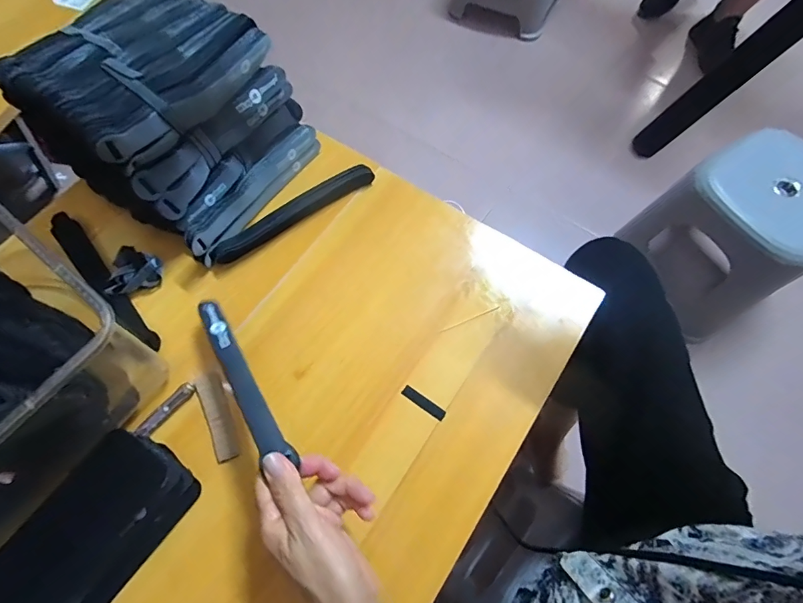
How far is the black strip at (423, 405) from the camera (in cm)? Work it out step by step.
Edge pixels: (403, 388), (444, 417)
Physical span ≈ 4.9 cm
Span in pixels = √((444 - 403)² + (417 - 388)²) = 50 px
Focal length ≈ 420 px
Depth = focal length · physical span / span in pixels = 420 · 4.9 / 50 = 41.2 cm
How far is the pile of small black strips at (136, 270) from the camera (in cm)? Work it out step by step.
Edge pixels: (107, 281), (162, 280)
Physical span ≈ 5.9 cm
Span in pixels = √((162 - 107)² + (281 - 280)²) = 55 px
Depth = focal length · physical span / span in pixels = 420 · 5.9 / 55 = 45.1 cm
